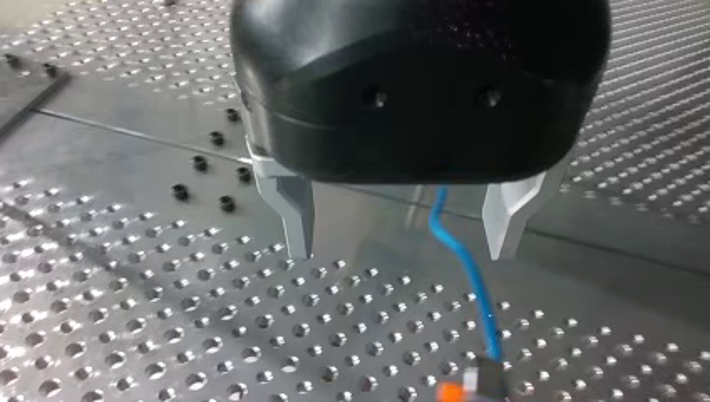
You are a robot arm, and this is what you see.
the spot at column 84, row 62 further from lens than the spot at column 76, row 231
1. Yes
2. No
1

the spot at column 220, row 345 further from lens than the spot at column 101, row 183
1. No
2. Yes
1

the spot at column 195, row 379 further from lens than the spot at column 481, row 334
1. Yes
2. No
2

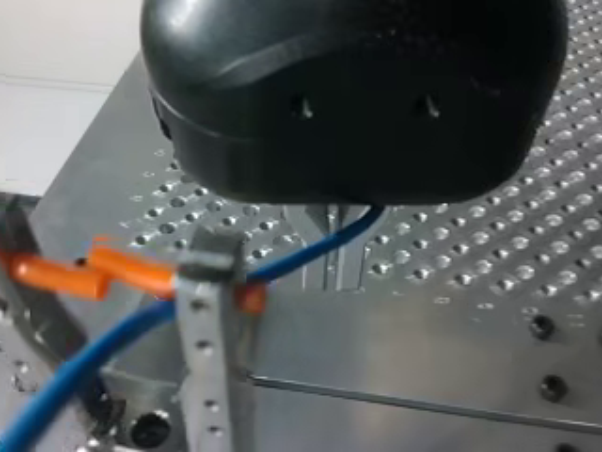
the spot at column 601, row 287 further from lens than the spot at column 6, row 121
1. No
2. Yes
1

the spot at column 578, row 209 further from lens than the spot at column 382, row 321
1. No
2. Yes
2

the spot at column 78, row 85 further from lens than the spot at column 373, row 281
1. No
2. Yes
2

